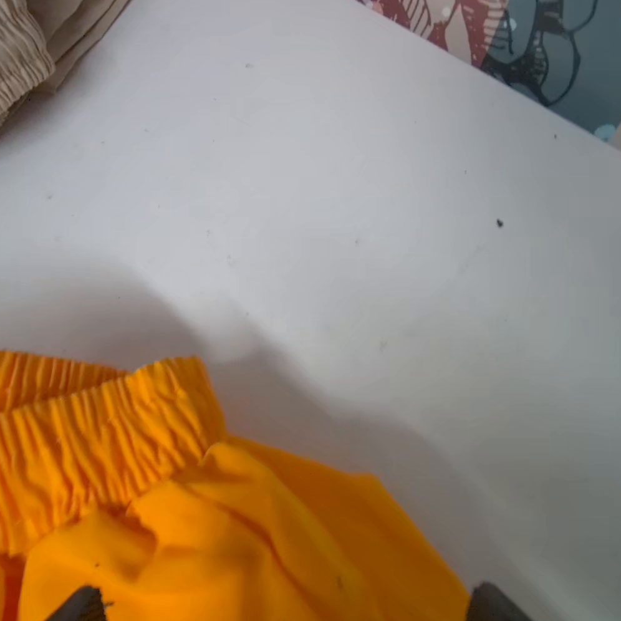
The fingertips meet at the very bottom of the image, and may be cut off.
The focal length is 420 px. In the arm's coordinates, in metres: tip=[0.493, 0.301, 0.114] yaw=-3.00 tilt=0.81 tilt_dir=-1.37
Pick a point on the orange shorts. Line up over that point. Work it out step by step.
Orange shorts: pixel (209, 579)
Spot straight below the gripper: (290, 584)
Gap right in the image ≈ -0.024 m
Gap up in the image ≈ 0.001 m
Image right, in the arm's axes = (cos(yaw), sin(yaw)) = (cos(-3.00), sin(-3.00)) = (-0.990, -0.141)
Image up, in the arm's axes = (-sin(yaw), cos(yaw)) = (0.141, -0.990)
Move = gap right · image right + gap up · image up = -0.024 · (-0.990, -0.141) + 0.001 · (0.141, -0.990) = (0.024, 0.002) m
Goal = tip + move = (0.493, 0.301) + (0.024, 0.002) = (0.517, 0.303) m
Distance to move = √(0.024² + 0.002²) = 0.024 m
Lined up to begin with (within 0.02 m)? 0.024 ≥ 0.02, so no
